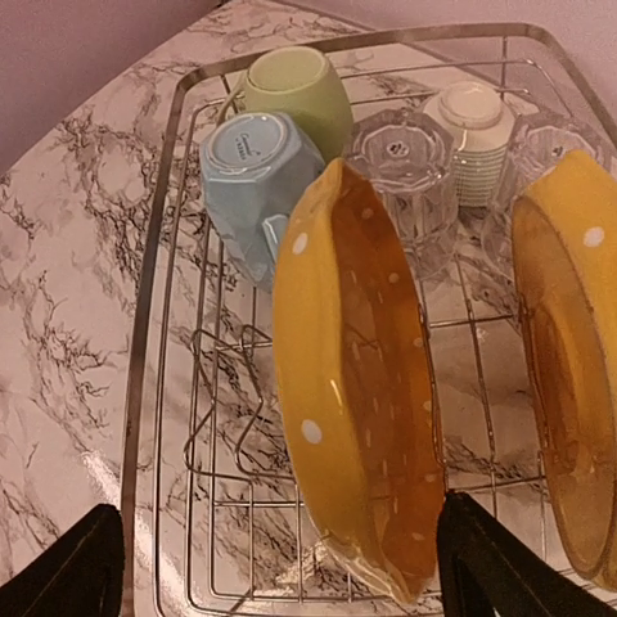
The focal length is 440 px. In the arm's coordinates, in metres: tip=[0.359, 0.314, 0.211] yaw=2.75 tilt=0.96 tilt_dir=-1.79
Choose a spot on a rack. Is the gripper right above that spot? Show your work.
Rack: at (233, 530)
Spot straight below the gripper: (345, 521)
Gap right in the picture ≈ -0.078 m
Gap up in the picture ≈ -0.005 m
Picture right, in the arm's axes = (cos(yaw), sin(yaw)) = (cos(2.75), sin(2.75)) = (-0.924, 0.382)
Picture up, in the arm's axes = (-sin(yaw), cos(yaw)) = (-0.382, -0.924)
Move = gap right × picture right + gap up × picture up = -0.078 × (-0.924, 0.382) + (-0.005) × (-0.382, -0.924) = (0.074, -0.025) m
Target = tip + move = (0.359, 0.314) + (0.074, -0.025) = (0.433, 0.289) m
Length of the move = √(0.074² + (-0.025)²) = 0.078 m
Lined up (within 0.02 m)? 0.078 ≥ 0.02, so no
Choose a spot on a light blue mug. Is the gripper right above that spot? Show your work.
Light blue mug: at (261, 161)
Spot straight below the gripper: (345, 521)
Gap right in the picture ≈ -0.019 m
Gap up in the picture ≈ 0.175 m
Picture right, in the arm's axes = (cos(yaw), sin(yaw)) = (cos(2.75), sin(2.75)) = (-0.924, 0.382)
Picture up, in the arm's axes = (-sin(yaw), cos(yaw)) = (-0.382, -0.924)
Move = gap right × picture right + gap up × picture up = -0.019 × (-0.924, 0.382) + 0.175 × (-0.382, -0.924) = (-0.049, -0.169) m
Target = tip + move = (0.359, 0.314) + (-0.049, -0.169) = (0.310, 0.145) m
Length of the move = √((-0.049)² + (-0.169)²) = 0.176 m
Lined up (within 0.02 m)? 0.176 ≥ 0.02, so no
